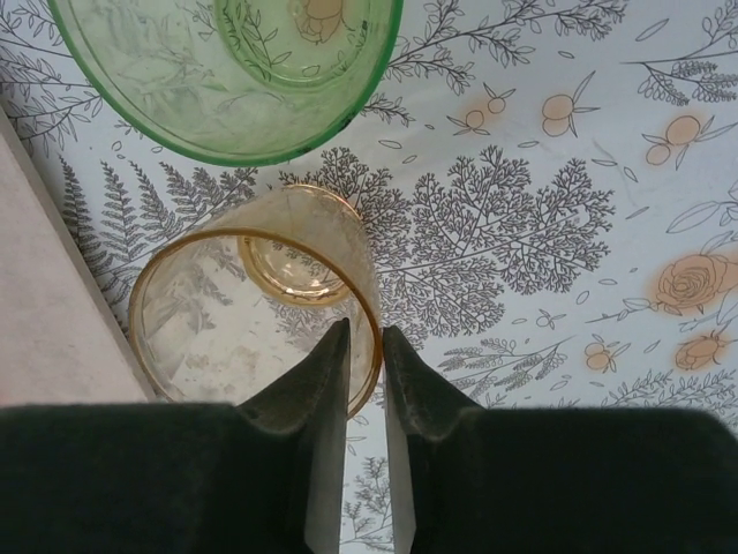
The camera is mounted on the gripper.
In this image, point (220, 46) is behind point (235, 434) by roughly 13 centimetres.
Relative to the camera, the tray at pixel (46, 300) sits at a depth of 22 centimetres.
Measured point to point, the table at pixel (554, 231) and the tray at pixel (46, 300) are 24 centimetres apart.
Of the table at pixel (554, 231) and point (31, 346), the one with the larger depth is point (31, 346).
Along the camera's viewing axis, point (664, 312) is 20 centimetres out.
